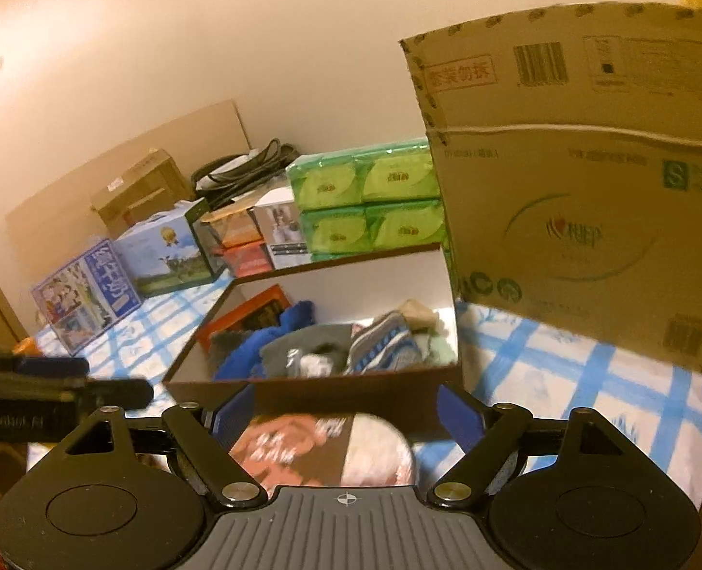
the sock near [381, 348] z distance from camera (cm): 41.7
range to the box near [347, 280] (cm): 54.8
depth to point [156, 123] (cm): 149.5
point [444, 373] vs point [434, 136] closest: point [444, 373]
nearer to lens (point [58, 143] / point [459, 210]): point [459, 210]
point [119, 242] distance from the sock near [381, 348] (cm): 84.5
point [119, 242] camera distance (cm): 86.7
